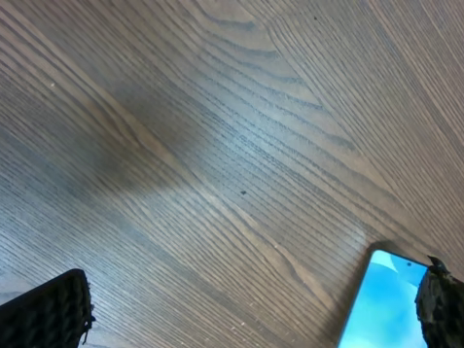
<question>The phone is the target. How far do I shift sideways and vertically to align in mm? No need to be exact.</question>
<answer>right 157 millimeters / down 235 millimeters</answer>
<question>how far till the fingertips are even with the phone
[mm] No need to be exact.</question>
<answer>172 millimeters</answer>
